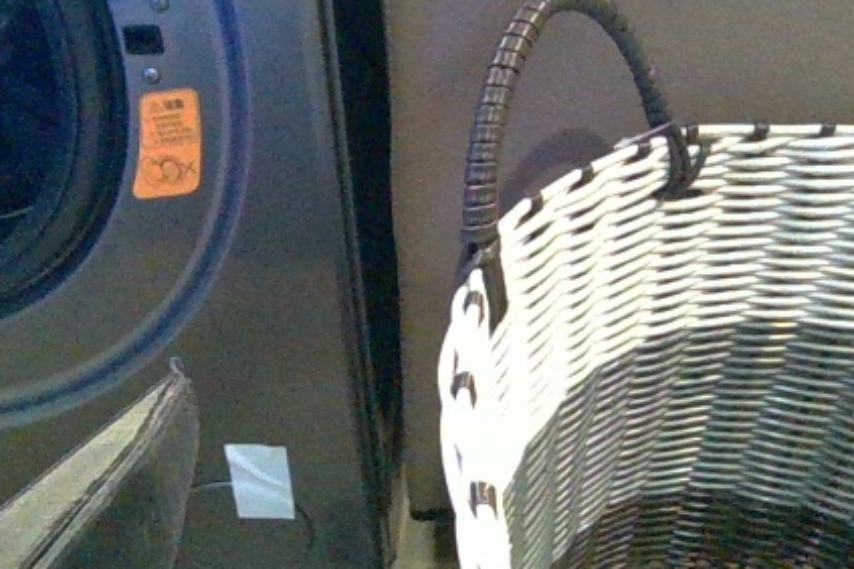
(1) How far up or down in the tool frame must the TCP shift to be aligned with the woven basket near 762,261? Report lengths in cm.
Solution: 16.0 centimeters down
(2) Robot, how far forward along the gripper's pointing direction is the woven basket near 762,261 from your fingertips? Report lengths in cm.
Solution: 26.7 centimeters
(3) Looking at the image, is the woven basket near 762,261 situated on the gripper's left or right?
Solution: right
